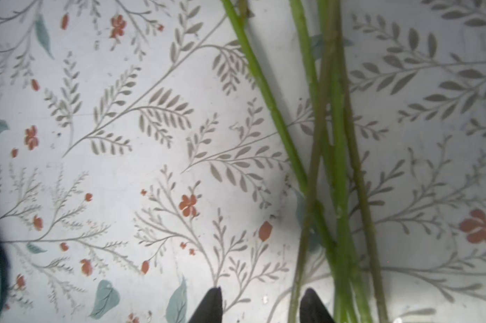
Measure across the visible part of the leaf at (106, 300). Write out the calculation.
Actual size ≈ 2.5 cm
Edge pixels: (102, 316), (111, 283)
Size in the image = sqrt((111 - 102)^2 + (316 - 283)^2) = 34 px
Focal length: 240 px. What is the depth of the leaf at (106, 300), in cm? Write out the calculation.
Distance from the camera = focal length * actual size / size in the image = 240 * 2.5 / 34 = 17.6 cm
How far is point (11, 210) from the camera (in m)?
0.188
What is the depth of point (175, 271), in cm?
14.2
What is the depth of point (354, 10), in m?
0.105
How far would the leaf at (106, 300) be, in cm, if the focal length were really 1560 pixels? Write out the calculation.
Distance from the camera = focal length * actual size / size in the image = 1560 * 2.5 / 34 = 114.7 cm
